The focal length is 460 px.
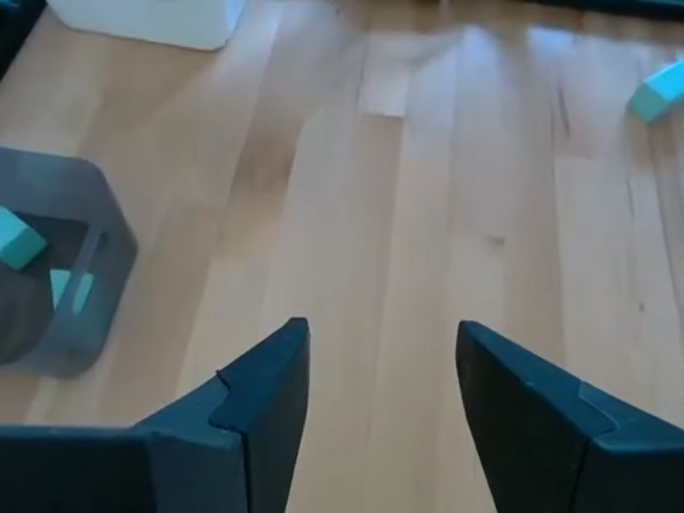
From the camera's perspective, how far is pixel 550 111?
0.46 meters

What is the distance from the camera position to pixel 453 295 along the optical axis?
0.37 metres

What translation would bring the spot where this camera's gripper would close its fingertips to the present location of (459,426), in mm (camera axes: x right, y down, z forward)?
(73, 101, 216)

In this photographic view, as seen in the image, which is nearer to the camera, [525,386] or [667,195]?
[525,386]

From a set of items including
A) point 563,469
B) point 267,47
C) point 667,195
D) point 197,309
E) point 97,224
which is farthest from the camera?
point 267,47

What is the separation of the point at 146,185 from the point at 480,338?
37.6 centimetres

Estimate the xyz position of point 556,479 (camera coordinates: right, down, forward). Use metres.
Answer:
(0.030, 0.031, 0.064)

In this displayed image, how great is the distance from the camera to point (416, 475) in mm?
311

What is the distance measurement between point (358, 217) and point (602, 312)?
0.21m

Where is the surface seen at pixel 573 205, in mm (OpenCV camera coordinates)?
(207, -45, 410)

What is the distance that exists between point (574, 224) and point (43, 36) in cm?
55.5

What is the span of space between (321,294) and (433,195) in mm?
136

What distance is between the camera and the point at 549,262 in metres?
0.39

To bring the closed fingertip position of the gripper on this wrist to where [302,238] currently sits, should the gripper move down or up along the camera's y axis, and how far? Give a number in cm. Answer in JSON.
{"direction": "up", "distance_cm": 3.5}

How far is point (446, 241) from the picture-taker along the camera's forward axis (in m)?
0.39

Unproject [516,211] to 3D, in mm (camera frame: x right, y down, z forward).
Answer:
(153, -39, 405)

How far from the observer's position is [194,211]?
39.2 cm

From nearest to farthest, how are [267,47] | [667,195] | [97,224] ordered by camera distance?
[97,224]
[667,195]
[267,47]

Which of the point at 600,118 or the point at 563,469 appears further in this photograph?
the point at 600,118

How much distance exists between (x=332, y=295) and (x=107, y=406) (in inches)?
7.08

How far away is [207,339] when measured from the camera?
346 millimetres

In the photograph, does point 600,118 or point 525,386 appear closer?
point 525,386

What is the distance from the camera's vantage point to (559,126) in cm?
44.8

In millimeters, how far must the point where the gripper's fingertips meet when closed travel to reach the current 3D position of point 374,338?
246

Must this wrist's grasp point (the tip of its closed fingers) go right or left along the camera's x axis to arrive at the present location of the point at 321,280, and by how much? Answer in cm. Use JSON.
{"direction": "left", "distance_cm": 2.7}

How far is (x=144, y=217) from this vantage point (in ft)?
1.28

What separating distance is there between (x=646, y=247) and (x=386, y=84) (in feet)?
0.92
